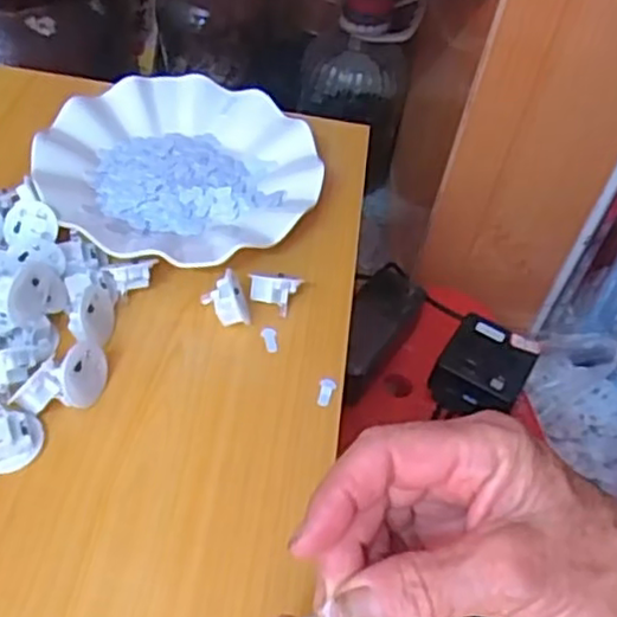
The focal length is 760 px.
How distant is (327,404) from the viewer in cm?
41.0

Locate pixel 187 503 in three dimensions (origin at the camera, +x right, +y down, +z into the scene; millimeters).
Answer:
(-57, 91, 363)

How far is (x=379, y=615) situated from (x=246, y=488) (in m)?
0.124

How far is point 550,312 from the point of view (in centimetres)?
99.0

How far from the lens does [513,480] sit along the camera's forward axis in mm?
269

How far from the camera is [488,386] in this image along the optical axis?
2.213 feet

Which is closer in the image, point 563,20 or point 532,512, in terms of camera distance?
point 532,512

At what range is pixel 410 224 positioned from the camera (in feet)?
3.951

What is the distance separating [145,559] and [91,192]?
0.241 metres

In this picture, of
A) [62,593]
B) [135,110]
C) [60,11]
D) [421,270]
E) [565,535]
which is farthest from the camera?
[60,11]

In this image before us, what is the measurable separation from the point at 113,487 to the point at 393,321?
381 millimetres

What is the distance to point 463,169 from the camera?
2.610 feet

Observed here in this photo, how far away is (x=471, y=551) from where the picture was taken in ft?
0.850

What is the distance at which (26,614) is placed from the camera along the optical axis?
1.036ft

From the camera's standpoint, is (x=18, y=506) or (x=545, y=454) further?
(x=18, y=506)

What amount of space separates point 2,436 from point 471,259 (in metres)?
0.653

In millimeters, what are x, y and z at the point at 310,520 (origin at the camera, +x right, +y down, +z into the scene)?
(0, 70, 260)

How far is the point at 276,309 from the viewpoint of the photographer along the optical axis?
0.440 meters

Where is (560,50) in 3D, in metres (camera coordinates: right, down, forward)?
(0.230, -0.237, 0.697)

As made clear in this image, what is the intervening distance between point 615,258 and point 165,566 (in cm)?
76.0

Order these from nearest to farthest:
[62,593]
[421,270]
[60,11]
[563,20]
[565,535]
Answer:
[565,535]
[62,593]
[563,20]
[421,270]
[60,11]

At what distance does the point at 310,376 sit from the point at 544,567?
19.3 centimetres

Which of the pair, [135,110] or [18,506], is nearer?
[18,506]
